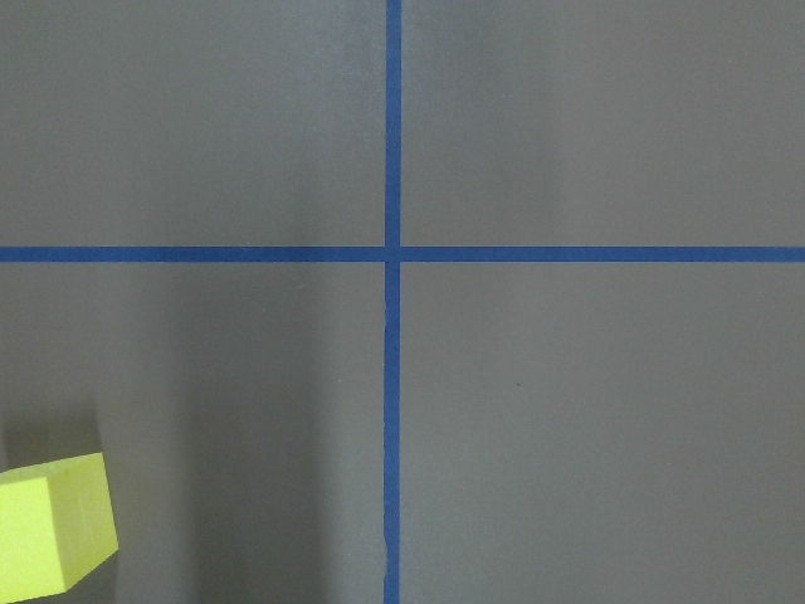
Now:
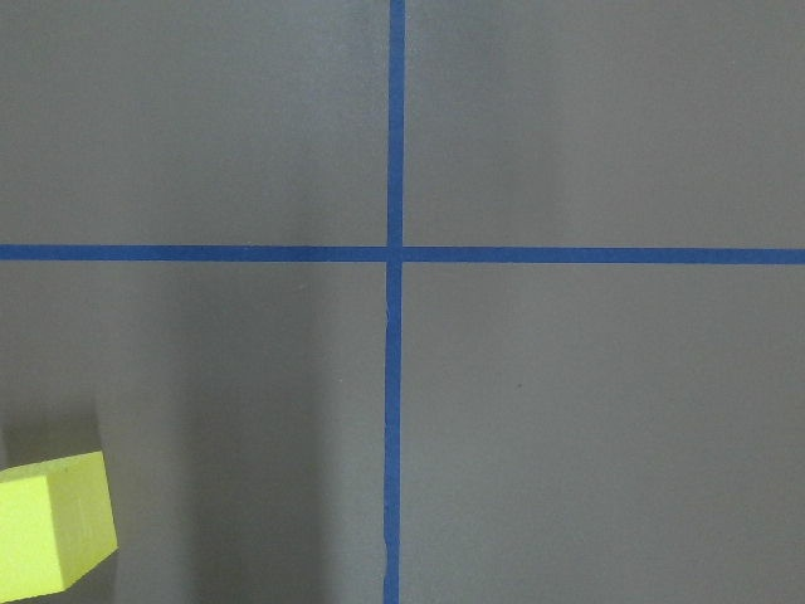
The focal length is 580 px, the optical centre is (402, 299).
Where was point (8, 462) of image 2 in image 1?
[8, 464]
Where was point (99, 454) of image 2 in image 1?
[100, 455]
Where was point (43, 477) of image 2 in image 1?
[43, 479]
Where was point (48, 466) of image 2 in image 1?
[48, 467]
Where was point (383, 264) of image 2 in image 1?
[381, 264]
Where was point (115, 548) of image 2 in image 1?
[115, 549]
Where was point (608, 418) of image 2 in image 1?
[606, 416]
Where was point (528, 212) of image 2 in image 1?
[526, 211]
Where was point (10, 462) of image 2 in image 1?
[11, 464]
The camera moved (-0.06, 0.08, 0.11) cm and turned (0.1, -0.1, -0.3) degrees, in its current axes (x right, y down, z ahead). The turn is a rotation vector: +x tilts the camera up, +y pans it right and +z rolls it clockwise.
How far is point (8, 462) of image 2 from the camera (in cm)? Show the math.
Match in image 1: (8, 464)
Lens distortion: small
With the camera's turn undone = (8, 464) rotated by (-0.1, 0.1, 0.3) degrees = (8, 463)
Disparity in y = 463 - 462 = 1 px, too small to triangulate
Estimated depth: about 36.8 cm
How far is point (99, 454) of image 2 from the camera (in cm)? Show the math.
Match in image 1: (100, 455)
Lens distortion: small
With the camera's turn undone = (100, 455) rotated by (-0.1, 0.1, 0.3) degrees = (100, 454)
Disparity in x = 100 - 99 = 1 px, too small to triangulate
Estimated depth: about 36.6 cm
